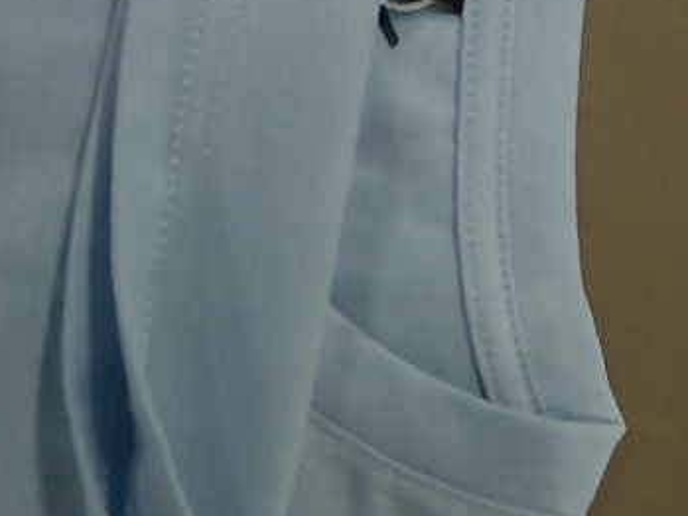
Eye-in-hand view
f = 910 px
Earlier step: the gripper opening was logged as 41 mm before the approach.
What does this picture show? It shows a close-up of folded light blue fabric with stitched seams, lying against a plain brown surface.
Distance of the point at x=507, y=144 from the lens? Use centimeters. 17.5
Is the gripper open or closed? The gripper can't be clearly seen in this photo, so there's no way to tell.
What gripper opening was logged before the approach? The logged gripper opening was 41 mm.
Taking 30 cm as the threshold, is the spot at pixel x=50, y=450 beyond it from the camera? Nope
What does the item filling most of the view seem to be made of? It seems to be made of woven or knitted cloth.
